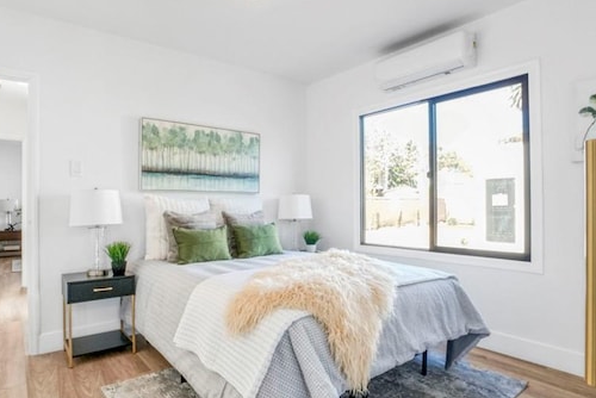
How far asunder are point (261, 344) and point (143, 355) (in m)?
1.64

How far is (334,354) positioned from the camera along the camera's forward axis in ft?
5.00

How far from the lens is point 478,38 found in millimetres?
2996

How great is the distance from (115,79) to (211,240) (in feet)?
5.39

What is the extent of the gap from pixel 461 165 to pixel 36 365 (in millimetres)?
3658

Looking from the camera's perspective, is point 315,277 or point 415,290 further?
point 415,290

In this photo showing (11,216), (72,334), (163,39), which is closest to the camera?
(72,334)

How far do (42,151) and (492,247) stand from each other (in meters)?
3.63

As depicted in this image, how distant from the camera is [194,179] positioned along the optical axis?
3.41m

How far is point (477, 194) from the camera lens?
3089 millimetres

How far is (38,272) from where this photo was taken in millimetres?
2581

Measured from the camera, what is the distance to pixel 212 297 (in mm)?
1850

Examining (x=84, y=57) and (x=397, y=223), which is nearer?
(x=84, y=57)

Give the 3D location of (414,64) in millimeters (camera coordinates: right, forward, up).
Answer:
(992, 3180, 1157)

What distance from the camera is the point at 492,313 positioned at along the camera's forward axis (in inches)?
114

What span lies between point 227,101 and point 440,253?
8.38ft

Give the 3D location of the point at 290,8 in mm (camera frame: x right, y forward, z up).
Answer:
(-68, 2718, 1435)

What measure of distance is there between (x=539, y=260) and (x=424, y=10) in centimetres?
202

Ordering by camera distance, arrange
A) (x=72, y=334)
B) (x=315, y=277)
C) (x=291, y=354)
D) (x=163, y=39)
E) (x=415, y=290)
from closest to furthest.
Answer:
(x=291, y=354) → (x=315, y=277) → (x=415, y=290) → (x=72, y=334) → (x=163, y=39)

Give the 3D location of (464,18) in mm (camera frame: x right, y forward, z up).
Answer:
(1309, 2960, 1433)

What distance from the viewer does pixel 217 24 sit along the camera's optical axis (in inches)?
115

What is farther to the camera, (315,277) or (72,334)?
(72,334)

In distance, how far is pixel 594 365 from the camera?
69 cm
